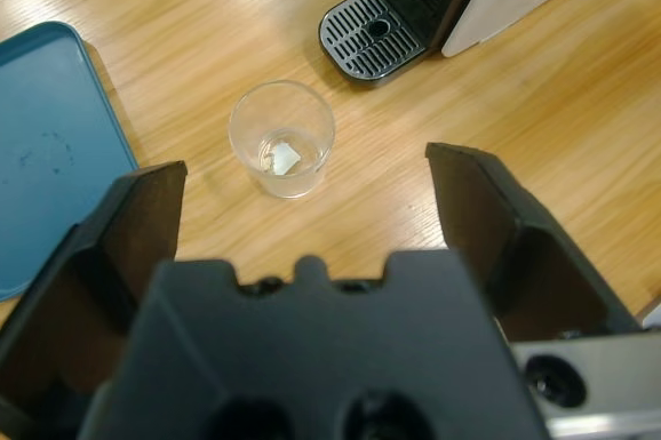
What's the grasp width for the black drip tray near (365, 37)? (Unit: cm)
around 7.3 centimetres
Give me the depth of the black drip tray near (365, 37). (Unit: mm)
around 306 millimetres
